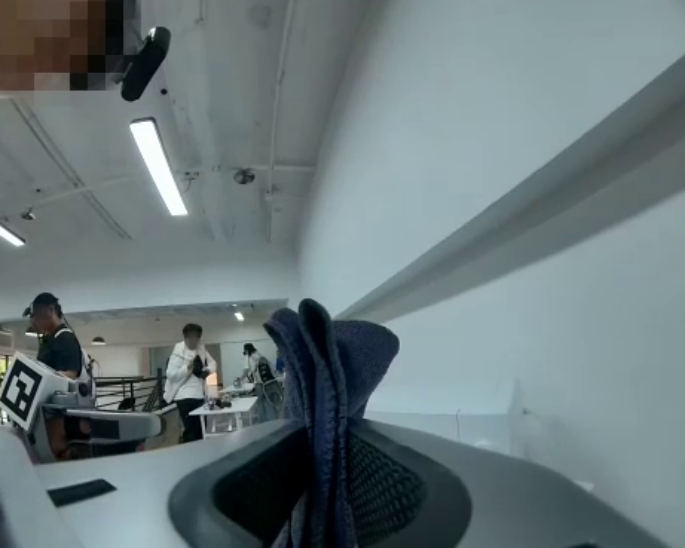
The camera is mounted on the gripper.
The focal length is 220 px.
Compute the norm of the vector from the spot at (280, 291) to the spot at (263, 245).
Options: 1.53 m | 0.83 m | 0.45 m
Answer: 0.83 m
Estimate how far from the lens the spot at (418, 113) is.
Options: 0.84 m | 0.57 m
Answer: 0.84 m
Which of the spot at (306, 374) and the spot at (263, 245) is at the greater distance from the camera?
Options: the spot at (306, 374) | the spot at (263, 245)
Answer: the spot at (263, 245)
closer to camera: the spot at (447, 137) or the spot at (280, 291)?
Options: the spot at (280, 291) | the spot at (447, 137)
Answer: the spot at (447, 137)
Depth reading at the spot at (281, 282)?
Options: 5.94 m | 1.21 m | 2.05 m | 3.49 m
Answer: 3.49 m
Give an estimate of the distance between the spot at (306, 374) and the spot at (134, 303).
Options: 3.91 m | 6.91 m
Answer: 3.91 m
